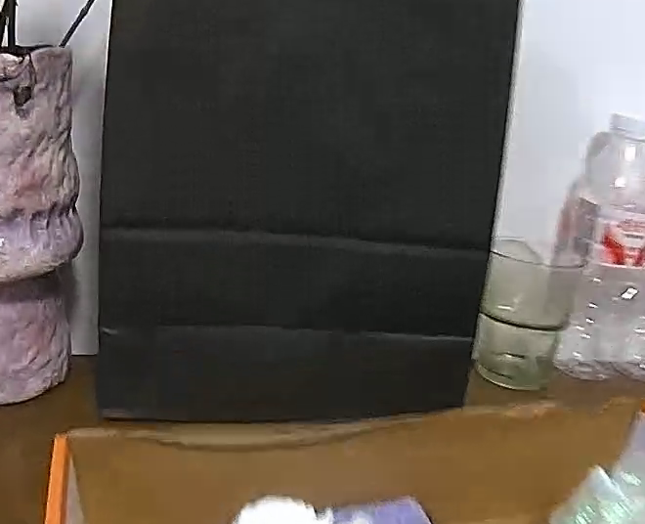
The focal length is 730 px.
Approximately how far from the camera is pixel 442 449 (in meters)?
0.37

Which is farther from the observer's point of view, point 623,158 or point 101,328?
point 623,158

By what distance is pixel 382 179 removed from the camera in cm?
46.4

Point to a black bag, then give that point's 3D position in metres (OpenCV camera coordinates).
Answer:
(309, 171), at (-0.008, -0.057, 0.458)

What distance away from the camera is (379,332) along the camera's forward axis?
492 mm

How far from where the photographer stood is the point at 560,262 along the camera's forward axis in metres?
0.61

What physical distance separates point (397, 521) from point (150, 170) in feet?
0.83

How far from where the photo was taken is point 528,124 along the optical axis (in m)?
0.59

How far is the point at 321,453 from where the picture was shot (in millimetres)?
352

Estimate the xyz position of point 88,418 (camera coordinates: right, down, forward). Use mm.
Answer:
(-160, 104, 472)

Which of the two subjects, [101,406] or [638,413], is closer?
[638,413]

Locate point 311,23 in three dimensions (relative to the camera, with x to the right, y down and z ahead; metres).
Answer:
(-0.006, -0.148, 0.436)

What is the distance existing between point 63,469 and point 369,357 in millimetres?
252

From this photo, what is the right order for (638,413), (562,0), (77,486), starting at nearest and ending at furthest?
1. (77,486)
2. (638,413)
3. (562,0)

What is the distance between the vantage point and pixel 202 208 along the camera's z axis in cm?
45.4

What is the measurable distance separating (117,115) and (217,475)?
224 millimetres

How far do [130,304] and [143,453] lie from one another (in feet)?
0.49

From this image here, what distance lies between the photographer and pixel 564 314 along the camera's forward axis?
56.6cm
